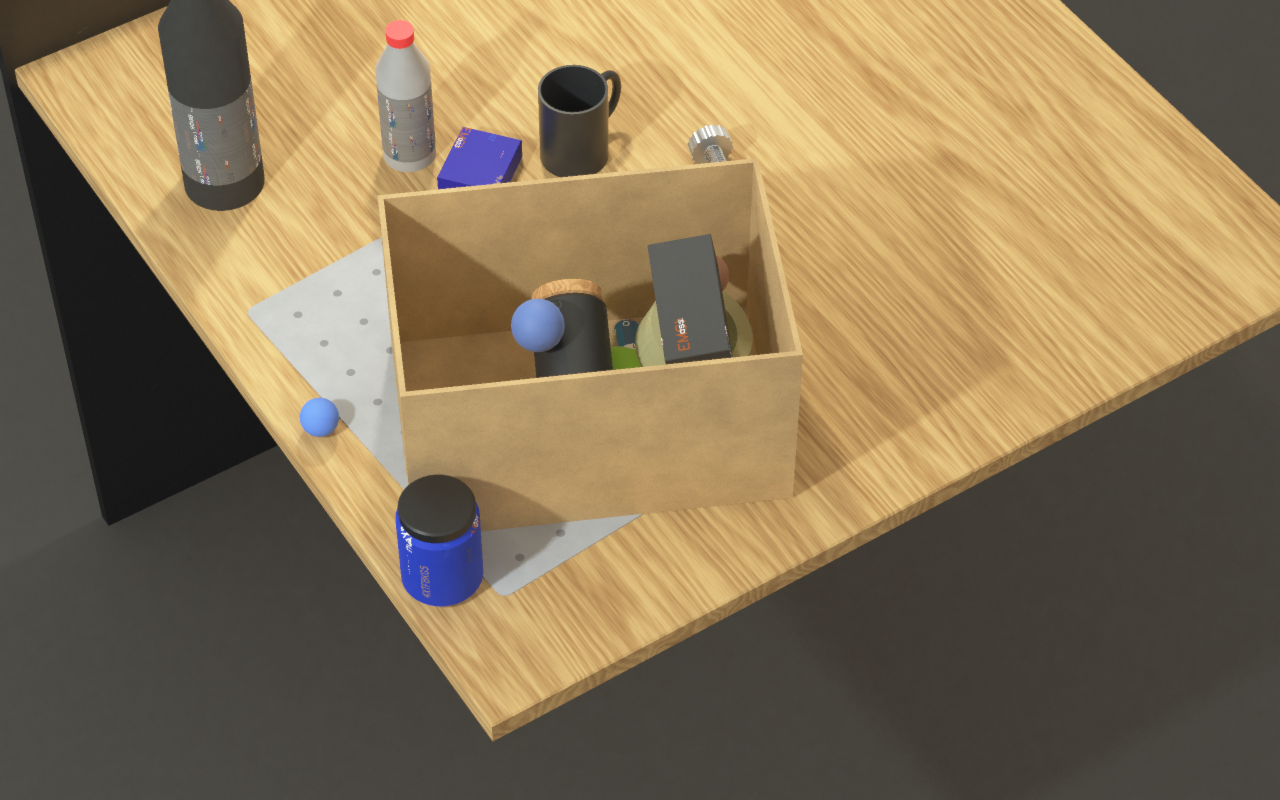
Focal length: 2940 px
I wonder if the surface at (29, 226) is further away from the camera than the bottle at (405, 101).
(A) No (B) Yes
(B)
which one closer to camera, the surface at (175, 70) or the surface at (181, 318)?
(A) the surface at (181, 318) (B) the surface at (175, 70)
(B)
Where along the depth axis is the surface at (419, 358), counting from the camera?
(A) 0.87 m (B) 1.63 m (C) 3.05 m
(C)
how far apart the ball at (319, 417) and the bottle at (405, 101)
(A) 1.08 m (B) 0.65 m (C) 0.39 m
(C)
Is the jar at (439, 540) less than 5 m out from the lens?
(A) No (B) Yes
(B)
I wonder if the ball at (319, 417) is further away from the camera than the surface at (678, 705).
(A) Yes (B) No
(B)
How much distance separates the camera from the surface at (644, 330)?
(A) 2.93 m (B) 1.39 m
(A)
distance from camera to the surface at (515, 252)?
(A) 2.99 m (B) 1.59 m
(A)
